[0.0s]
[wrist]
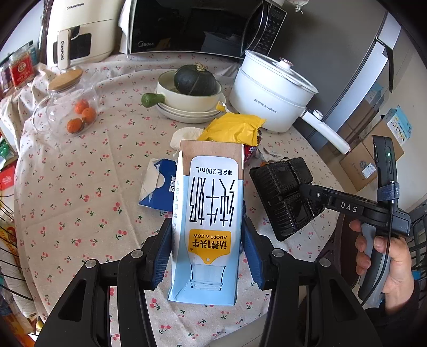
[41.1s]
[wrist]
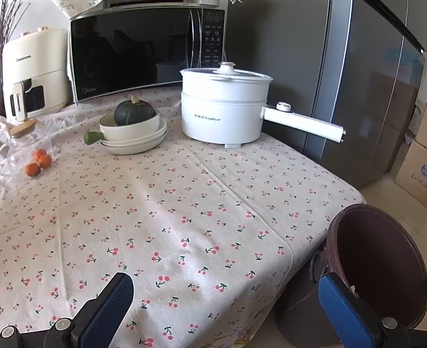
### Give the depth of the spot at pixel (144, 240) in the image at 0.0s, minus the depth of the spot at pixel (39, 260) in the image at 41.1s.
-4.5 centimetres

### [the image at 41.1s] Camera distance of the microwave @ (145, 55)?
56.7 centimetres

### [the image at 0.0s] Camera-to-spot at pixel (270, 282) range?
6.0 centimetres

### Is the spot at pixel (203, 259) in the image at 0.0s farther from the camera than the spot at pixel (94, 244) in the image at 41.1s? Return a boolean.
false

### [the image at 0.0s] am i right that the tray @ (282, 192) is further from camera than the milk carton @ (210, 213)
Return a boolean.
true

